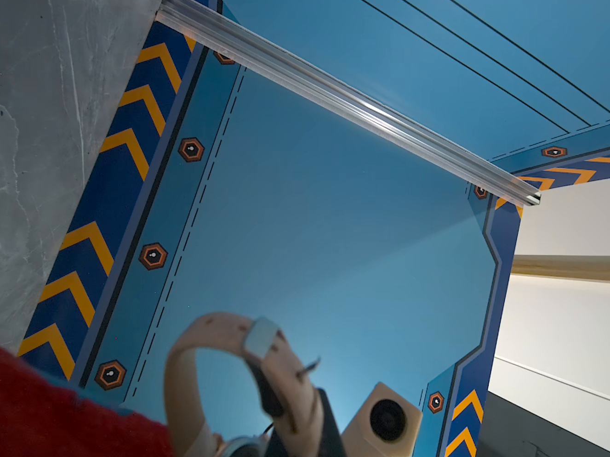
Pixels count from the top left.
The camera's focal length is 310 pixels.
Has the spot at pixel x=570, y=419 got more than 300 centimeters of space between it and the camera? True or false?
False
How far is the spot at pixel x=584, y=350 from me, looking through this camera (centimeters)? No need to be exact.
Roughly 151 centimeters
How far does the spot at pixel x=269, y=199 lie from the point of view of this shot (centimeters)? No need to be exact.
Roughly 62 centimeters
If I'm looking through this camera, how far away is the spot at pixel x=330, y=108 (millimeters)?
Roughly 674 millimeters
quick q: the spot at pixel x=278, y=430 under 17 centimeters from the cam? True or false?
True
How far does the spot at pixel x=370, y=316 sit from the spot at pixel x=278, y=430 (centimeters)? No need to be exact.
Roughly 63 centimeters
